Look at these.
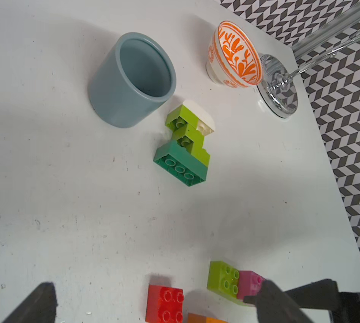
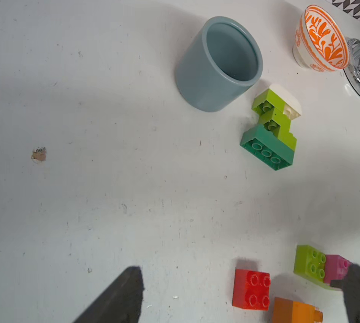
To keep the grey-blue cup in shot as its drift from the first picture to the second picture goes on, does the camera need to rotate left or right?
Right
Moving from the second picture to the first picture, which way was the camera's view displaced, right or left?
Right
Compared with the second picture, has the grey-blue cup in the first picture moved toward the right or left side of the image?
Left
